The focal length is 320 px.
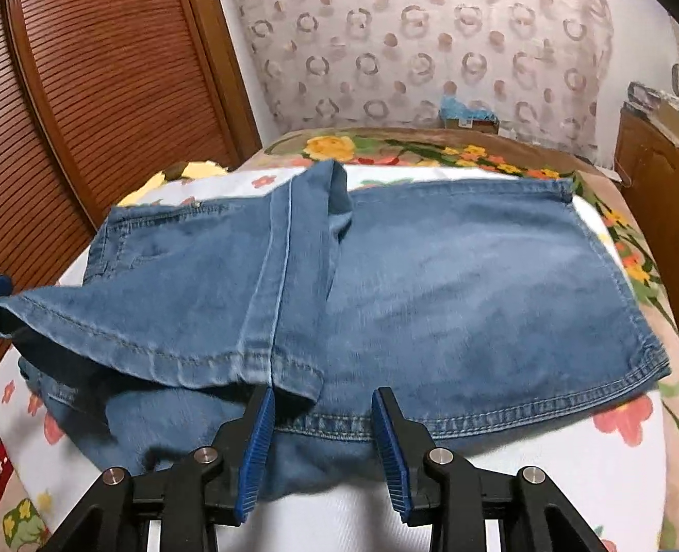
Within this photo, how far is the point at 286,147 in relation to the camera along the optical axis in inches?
51.57

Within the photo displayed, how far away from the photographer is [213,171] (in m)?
0.819

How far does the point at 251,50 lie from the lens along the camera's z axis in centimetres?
185.8

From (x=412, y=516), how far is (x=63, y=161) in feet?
3.244

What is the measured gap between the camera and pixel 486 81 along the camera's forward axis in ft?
5.105

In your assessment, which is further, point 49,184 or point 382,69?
point 382,69

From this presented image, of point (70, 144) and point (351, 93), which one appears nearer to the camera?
point (70, 144)

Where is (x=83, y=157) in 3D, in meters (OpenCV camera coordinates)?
(-0.696, -0.367, 0.682)

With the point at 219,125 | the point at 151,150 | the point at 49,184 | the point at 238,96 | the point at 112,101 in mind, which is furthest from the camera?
the point at 238,96

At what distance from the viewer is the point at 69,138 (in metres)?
0.623

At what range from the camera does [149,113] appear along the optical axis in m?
0.877

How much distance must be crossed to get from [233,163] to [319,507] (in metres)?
1.409

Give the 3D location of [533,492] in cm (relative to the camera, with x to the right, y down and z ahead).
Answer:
(5.1, 5.2, 6.0)

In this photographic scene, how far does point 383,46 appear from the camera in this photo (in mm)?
1621

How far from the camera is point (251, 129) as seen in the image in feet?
7.063

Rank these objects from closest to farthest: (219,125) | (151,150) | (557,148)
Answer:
1. (151,150)
2. (219,125)
3. (557,148)

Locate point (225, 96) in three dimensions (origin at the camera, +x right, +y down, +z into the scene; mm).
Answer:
(-452, -771, 1188)

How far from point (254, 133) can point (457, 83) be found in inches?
55.63

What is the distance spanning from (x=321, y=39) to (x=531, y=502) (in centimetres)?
225.7

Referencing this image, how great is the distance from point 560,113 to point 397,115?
101.5cm

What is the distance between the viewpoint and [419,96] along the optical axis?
1772mm

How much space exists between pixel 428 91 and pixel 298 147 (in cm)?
101.5

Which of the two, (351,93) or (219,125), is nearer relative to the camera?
(219,125)
